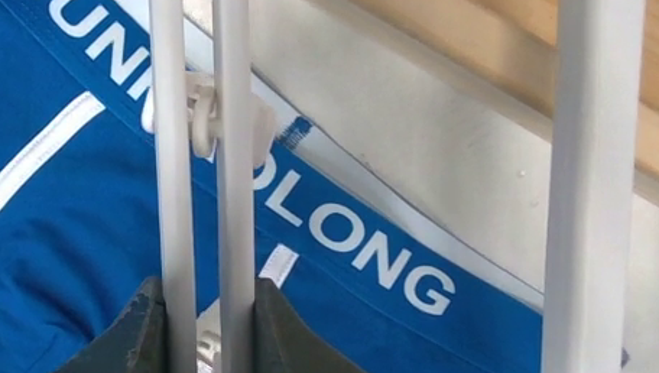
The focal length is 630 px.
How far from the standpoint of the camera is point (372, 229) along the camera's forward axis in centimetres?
23.4

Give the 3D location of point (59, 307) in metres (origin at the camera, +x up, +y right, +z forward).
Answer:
(-0.047, -0.106, 0.230)

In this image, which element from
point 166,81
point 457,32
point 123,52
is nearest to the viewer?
point 166,81

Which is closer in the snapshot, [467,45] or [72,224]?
[467,45]

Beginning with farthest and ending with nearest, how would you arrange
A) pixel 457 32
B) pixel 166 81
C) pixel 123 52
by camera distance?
1. pixel 123 52
2. pixel 457 32
3. pixel 166 81

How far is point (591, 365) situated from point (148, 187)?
5.96 inches

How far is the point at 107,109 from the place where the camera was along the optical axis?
0.712 feet

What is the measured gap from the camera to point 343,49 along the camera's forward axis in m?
0.230

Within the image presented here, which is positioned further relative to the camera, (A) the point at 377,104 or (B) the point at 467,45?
(A) the point at 377,104

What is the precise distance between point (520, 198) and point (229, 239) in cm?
15.4

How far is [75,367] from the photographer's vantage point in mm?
83

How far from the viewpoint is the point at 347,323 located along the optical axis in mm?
243

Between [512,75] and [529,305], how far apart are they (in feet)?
0.338

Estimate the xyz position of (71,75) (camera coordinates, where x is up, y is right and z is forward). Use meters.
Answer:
(0.040, -0.093, 0.214)

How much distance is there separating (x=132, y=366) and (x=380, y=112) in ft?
0.543

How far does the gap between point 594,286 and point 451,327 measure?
0.345 ft

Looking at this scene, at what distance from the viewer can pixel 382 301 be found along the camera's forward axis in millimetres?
240

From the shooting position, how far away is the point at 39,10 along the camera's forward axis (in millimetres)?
209

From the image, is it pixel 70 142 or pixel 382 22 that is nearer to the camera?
pixel 382 22

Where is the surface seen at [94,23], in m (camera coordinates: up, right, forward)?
(0.058, -0.084, 0.214)

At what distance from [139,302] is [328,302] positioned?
133 millimetres

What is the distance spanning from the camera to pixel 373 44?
23.1 centimetres

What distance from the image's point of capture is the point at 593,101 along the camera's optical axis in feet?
0.466
